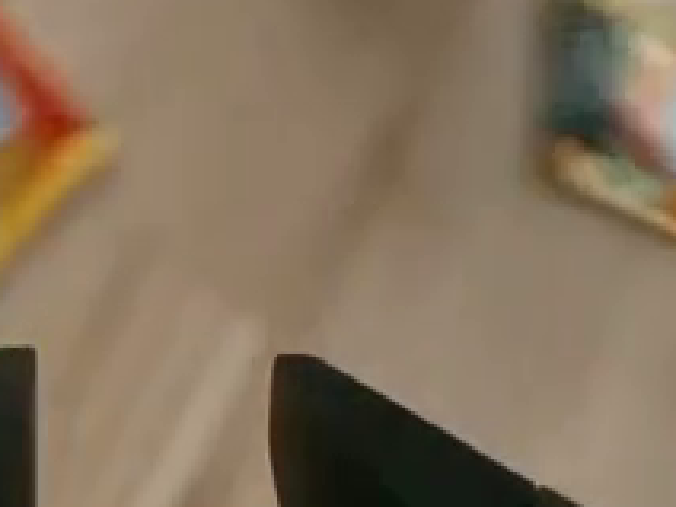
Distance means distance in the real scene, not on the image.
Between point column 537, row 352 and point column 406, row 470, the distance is twenty-one centimetres.
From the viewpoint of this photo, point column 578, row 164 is thirty centimetres away.
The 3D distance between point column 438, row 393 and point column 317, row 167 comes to six centimetres.
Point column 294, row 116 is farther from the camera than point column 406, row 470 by sixteen centimetres.
